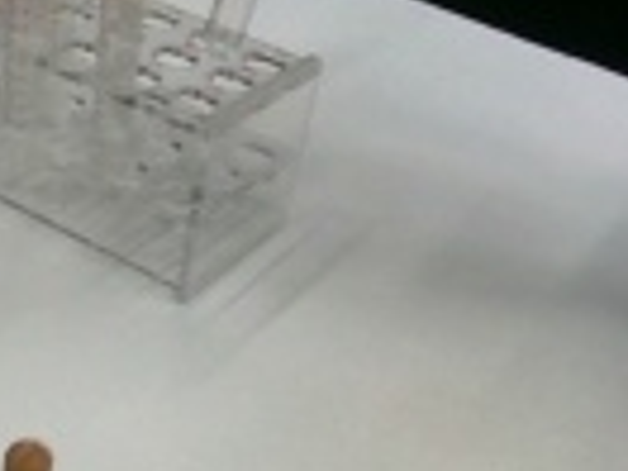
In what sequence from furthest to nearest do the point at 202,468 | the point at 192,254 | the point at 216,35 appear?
the point at 216,35 → the point at 192,254 → the point at 202,468

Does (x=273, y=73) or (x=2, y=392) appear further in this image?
(x=273, y=73)

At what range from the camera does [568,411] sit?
0.369 meters

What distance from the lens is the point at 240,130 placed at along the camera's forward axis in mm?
358

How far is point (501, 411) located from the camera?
36.1cm

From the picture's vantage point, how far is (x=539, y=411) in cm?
36.6

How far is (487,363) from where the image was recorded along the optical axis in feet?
1.253

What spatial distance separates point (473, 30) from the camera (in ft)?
2.169

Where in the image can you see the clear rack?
[107, 135]

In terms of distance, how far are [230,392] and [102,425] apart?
0.046 meters

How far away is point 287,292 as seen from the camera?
0.393 metres

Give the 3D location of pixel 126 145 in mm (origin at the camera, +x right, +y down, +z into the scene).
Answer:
(-67, -32, 363)

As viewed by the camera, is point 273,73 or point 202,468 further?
point 273,73

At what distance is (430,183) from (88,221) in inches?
6.61

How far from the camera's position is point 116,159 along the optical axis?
372 millimetres

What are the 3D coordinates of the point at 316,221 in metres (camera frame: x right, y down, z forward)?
(0.000, -0.005, 0.438)

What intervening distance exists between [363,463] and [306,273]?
101 mm

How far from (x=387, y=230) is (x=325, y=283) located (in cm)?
5.4
